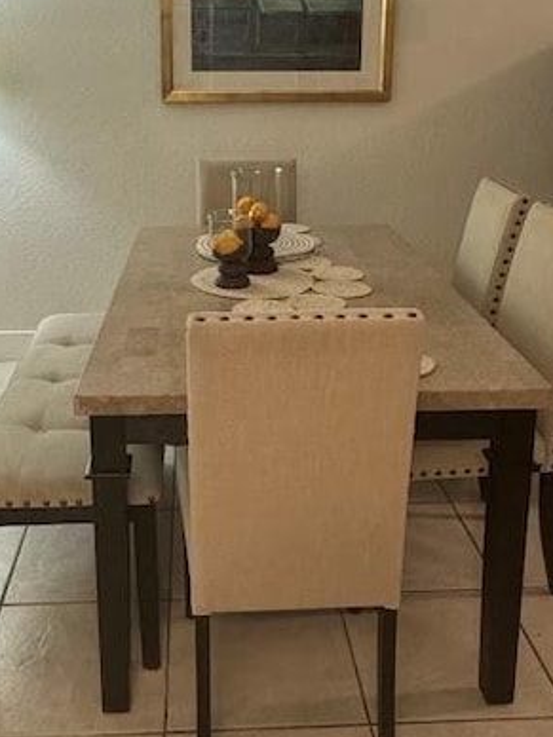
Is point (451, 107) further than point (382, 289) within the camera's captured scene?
Yes

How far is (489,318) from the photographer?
2.58m

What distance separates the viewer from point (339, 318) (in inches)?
57.4

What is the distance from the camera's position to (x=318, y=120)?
11.7ft

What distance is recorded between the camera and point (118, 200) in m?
3.61

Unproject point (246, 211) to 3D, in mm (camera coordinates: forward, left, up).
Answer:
(2349, 87, 448)

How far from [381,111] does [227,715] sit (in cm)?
252

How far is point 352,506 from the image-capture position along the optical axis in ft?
5.41

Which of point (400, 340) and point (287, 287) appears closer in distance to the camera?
point (400, 340)

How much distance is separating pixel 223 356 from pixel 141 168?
2320 millimetres

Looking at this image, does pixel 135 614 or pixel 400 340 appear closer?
pixel 400 340

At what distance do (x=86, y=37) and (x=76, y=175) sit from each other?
1.95 feet

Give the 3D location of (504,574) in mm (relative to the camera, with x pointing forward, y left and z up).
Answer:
(1886, -470, -412)

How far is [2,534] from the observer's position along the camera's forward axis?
264 cm

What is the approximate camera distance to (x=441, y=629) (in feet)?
7.36

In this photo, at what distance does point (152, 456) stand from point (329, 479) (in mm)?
624

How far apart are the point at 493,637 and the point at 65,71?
8.79ft

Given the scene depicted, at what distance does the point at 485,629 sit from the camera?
1.96 meters

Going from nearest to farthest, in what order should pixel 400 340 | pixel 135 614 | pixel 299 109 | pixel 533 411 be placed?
pixel 400 340
pixel 533 411
pixel 135 614
pixel 299 109

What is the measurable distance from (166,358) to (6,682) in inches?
33.8

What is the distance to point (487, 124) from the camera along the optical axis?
3647 mm

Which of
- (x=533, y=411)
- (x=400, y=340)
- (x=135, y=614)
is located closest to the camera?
(x=400, y=340)

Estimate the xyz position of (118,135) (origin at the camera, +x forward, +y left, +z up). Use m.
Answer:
(3.51, 0.68, 1.01)
